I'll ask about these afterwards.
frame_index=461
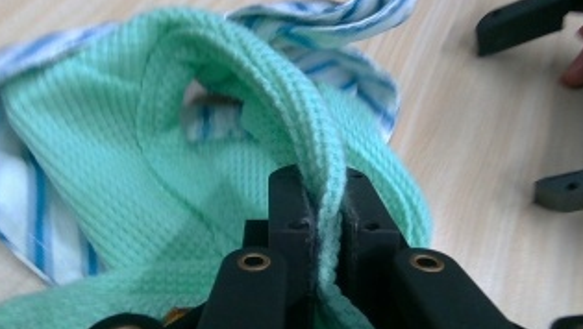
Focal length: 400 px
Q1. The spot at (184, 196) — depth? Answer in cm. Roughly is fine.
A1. ~11 cm

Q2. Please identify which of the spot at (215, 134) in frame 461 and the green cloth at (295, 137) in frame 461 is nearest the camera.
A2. The green cloth at (295, 137) in frame 461

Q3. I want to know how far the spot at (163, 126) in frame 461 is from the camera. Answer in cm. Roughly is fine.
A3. ~13 cm

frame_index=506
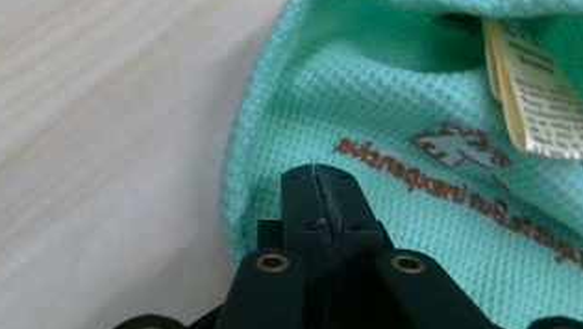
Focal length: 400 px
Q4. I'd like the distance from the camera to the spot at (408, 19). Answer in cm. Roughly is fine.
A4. ~11 cm

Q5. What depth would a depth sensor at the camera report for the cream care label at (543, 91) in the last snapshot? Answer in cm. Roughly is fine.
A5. ~10 cm

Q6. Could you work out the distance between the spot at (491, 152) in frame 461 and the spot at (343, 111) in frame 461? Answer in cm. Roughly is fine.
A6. ~8 cm

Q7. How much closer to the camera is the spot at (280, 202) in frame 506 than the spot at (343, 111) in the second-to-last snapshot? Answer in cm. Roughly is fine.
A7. 7 cm

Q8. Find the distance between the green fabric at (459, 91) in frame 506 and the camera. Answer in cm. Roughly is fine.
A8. ~10 cm

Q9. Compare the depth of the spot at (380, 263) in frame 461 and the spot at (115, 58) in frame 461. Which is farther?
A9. The spot at (115, 58) in frame 461

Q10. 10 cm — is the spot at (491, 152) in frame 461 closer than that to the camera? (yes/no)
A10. No

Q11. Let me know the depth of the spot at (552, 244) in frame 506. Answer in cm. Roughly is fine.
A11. ~11 cm

